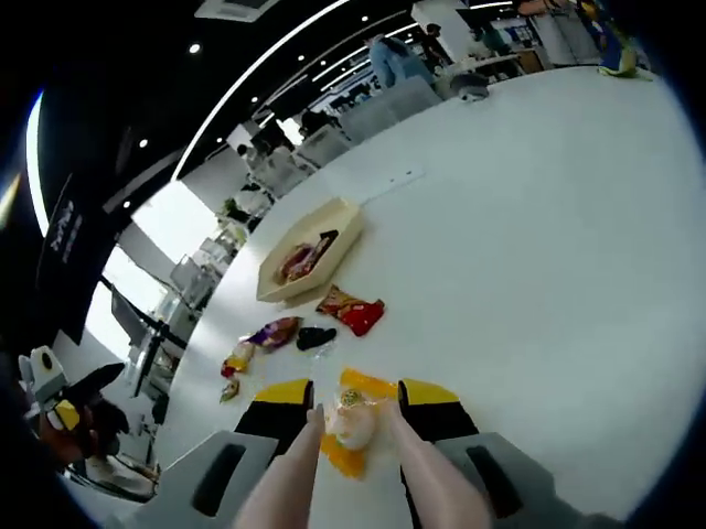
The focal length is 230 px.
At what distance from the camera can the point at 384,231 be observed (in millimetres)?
290

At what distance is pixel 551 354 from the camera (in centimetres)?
9.5

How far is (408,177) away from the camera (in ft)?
1.177

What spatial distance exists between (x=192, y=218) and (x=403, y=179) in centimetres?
570.8

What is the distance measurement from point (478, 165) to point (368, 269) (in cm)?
20.8

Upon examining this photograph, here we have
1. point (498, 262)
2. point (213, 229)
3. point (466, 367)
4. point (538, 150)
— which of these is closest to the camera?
point (466, 367)

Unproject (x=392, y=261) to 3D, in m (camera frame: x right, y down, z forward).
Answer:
(0.036, -0.012, 0.242)

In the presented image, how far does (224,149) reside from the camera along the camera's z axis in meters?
5.225

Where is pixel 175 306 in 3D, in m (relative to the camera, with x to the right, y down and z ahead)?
(-1.677, 0.317, 1.669)

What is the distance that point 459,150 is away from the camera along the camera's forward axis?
1.060 feet

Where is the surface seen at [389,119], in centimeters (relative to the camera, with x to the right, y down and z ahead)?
(14.2, -66.6, 84.9)

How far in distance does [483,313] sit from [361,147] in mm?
813

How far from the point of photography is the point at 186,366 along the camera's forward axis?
1.470 ft

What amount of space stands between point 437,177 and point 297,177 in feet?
6.674

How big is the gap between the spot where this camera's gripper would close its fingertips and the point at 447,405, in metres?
0.057

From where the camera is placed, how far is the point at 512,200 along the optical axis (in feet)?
0.620

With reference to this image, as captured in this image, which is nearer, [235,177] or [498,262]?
[498,262]

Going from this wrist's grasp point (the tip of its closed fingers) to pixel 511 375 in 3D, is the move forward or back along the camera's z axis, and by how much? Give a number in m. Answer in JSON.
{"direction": "back", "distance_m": 0.023}

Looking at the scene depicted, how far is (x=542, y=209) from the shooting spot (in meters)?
0.157

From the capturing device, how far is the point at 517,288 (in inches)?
5.38

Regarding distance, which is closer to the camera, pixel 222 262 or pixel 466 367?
pixel 466 367

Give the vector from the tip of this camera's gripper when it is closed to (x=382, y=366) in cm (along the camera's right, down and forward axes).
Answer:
(0.8, 1.5, 3.8)

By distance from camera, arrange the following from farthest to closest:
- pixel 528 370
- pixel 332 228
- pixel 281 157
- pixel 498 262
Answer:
pixel 281 157, pixel 332 228, pixel 498 262, pixel 528 370

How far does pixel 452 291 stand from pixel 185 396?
53.6cm

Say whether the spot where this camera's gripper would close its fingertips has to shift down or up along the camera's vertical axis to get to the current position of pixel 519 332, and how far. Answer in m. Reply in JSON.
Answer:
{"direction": "up", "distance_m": 0.018}

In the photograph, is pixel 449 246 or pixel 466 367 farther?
pixel 449 246

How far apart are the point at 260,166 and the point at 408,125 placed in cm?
186.3
